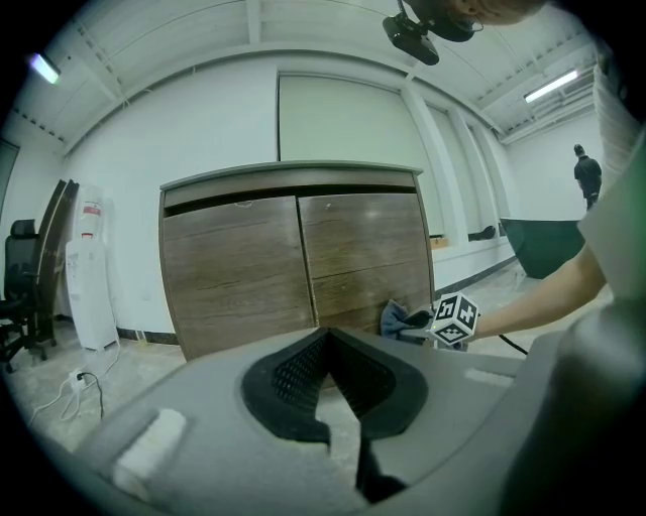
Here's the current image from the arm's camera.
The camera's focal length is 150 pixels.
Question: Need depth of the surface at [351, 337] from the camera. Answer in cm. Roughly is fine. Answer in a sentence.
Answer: The estimated depth of the surface at [351, 337] from the camera is 9 centimeters.

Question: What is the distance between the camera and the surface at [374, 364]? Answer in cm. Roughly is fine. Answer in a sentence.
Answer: In camera coordinates, the surface at [374, 364] has a depth of 6 centimeters.

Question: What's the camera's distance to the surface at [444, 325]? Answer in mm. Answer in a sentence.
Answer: From the lens, the surface at [444, 325] is about 229 millimeters away.

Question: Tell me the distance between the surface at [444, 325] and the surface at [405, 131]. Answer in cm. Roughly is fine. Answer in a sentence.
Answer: Going straight from the surface at [444, 325] to the surface at [405, 131] covers 187 centimeters.

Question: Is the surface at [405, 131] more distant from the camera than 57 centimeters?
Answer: yep

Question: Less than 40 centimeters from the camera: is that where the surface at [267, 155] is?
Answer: nope

